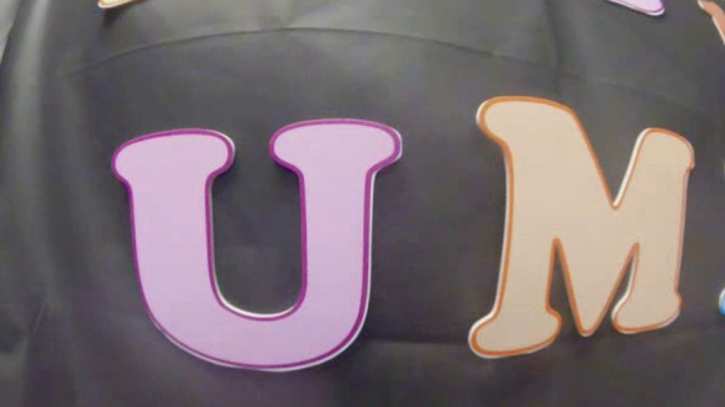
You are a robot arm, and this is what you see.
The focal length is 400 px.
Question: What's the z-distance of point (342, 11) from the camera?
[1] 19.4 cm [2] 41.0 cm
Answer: [2] 41.0 cm

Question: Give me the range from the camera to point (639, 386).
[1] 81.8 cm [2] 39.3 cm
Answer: [2] 39.3 cm

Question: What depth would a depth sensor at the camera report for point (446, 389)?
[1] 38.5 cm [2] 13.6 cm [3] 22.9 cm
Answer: [1] 38.5 cm

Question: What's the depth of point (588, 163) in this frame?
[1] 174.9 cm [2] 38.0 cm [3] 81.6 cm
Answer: [2] 38.0 cm

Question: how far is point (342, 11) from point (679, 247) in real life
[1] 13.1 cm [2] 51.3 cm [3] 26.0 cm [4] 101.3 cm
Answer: [2] 51.3 cm

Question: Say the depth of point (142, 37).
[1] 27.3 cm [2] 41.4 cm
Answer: [2] 41.4 cm

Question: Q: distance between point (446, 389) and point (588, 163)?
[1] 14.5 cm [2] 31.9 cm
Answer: [2] 31.9 cm

